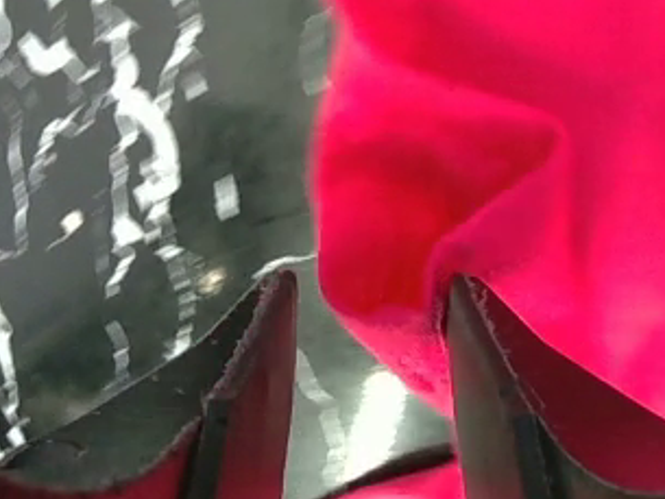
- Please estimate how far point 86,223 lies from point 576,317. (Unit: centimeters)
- roughly 14.1 centimeters
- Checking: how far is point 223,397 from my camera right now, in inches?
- Somewhere near 3.7 inches.
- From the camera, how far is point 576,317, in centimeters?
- Roughly 16.3 centimeters.
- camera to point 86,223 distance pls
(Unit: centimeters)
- 24.2 centimeters, roughly.
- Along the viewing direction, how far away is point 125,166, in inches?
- It's roughly 8.8 inches from the lens.
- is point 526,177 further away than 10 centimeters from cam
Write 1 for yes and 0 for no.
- 1
